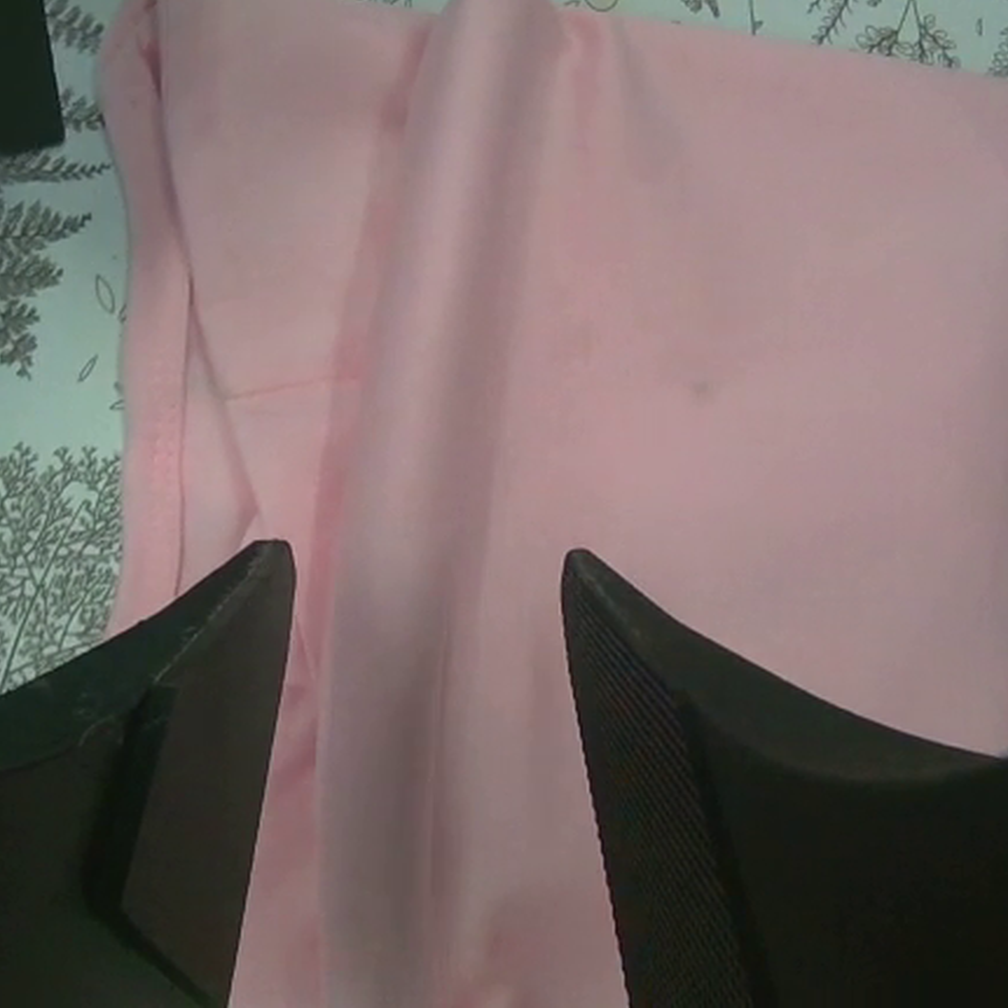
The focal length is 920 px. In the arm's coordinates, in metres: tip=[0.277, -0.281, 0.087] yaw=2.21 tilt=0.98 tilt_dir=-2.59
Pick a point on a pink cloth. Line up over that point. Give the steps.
Pink cloth: pixel (511, 281)
Where the gripper would land: (399, 561)
Offset right in the image: about 0.024 m
Offset up in the image: about 0.059 m
Image right, in the arm's axes = (cos(yaw), sin(yaw)) = (cos(2.21), sin(2.21)) = (-0.597, 0.803)
Image up, in the arm's axes = (-sin(yaw), cos(yaw)) = (-0.803, -0.597)
Move = offset right * image right + offset up * image up = 0.024 * (-0.597, 0.803) + 0.059 * (-0.803, -0.597) = (-0.062, -0.016) m
Goal = tip + move = (0.277, -0.281) + (-0.062, -0.016) = (0.215, -0.297) m
Distance to move = sqrt((-0.062)^2 + (-0.016)^2) = 0.064 m
Lined up to begin with (within 0.02 m)? 0.064 >= 0.02, so no
